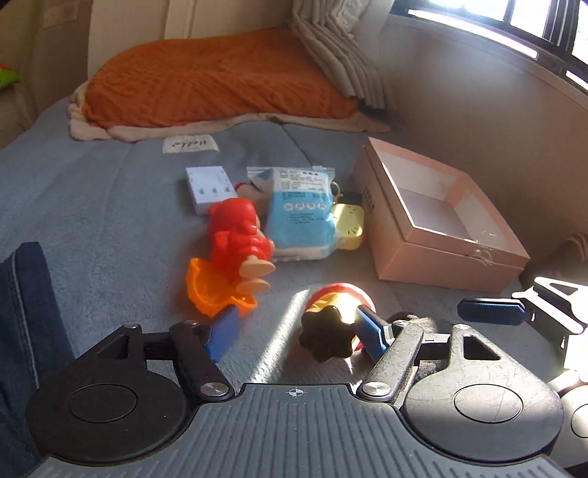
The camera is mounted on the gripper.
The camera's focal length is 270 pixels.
orange blanket pixel: (221, 80)
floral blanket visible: 0
red doll position in the image: (239, 235)
the white card at (210, 188) depth from viewpoint: 29 cm
